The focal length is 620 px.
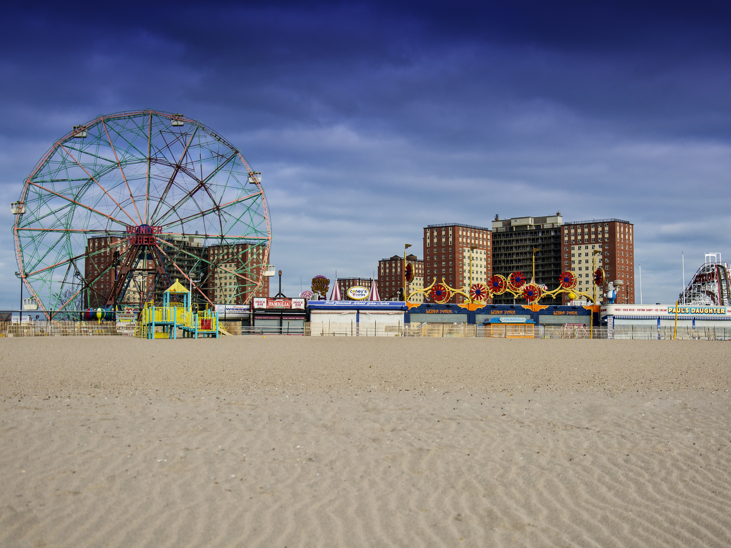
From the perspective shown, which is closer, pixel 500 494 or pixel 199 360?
pixel 500 494

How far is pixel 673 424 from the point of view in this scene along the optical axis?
31.2ft

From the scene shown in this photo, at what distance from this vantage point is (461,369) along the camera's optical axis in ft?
61.8

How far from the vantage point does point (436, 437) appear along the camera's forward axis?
859 cm

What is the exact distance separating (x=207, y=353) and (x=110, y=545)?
20748 millimetres

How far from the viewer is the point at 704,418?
9968mm

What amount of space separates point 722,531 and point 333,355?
20355 mm

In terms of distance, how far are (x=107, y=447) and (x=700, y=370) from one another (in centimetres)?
1691

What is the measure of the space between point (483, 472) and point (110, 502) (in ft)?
12.6

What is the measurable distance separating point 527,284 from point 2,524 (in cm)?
6521

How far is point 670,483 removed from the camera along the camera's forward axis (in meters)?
6.52

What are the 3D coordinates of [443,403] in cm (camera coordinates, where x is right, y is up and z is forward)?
(146, -241, 1155)

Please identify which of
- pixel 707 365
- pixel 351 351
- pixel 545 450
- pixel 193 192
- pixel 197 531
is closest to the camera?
pixel 197 531

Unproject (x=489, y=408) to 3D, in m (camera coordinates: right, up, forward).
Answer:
(2.21, -2.39, 10.98)

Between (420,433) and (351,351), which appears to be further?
(351,351)

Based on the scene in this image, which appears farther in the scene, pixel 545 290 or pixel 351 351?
pixel 545 290

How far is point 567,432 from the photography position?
8949mm

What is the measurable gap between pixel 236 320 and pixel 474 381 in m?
52.0

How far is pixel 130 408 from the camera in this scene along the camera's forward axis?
10679 millimetres

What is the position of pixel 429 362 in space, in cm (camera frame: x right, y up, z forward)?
(221, -306, 2143)

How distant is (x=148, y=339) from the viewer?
1578 inches

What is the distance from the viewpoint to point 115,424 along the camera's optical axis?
9199 mm

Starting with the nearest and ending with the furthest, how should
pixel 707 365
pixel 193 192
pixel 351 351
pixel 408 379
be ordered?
pixel 408 379 → pixel 707 365 → pixel 351 351 → pixel 193 192
